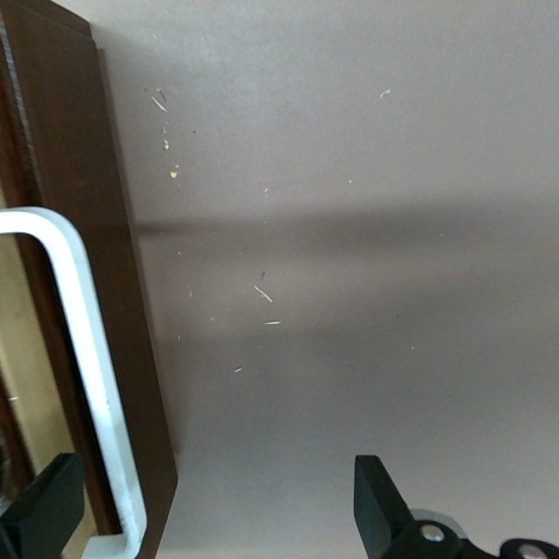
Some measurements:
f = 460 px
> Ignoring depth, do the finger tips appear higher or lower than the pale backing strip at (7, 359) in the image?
lower
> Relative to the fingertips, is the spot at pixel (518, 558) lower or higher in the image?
lower
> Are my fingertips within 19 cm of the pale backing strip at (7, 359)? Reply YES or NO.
YES
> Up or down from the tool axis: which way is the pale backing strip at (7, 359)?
up
